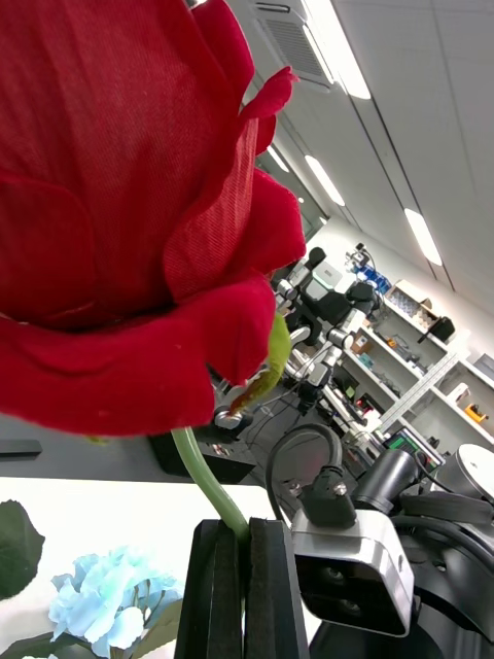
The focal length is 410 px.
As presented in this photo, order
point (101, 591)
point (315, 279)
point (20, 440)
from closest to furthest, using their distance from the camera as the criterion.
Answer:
point (101, 591) → point (20, 440) → point (315, 279)

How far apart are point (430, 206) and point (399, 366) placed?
2.297m

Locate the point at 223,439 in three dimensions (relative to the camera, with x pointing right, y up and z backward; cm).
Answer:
(-13.1, -68.6, -252.8)

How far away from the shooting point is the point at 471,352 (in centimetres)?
557.9

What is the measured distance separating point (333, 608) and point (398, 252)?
706.2 cm

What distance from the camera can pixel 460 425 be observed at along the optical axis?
5.279 m

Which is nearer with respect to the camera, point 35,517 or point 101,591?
point 101,591

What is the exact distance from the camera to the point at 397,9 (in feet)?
8.986

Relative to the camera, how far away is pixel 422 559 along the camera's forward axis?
210 millimetres

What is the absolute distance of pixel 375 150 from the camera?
4546 mm

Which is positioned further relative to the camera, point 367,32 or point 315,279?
point 367,32

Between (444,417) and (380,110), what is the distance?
3.892m

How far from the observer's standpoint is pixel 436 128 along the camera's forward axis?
3418mm

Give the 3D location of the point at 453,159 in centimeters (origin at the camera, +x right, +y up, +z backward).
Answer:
(187.4, 153.6, -359.5)

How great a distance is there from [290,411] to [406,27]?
12.198 ft

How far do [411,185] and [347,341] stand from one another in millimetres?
3268

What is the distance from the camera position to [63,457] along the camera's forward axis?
1.691m

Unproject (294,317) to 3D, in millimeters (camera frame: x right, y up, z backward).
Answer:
(301, 72, -2437)

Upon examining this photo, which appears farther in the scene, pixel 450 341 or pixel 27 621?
pixel 450 341

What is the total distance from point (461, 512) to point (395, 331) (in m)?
6.176

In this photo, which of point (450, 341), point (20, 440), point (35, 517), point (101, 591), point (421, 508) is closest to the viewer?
point (421, 508)

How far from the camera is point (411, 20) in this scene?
2.720 metres

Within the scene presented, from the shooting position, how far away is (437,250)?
215.23 inches
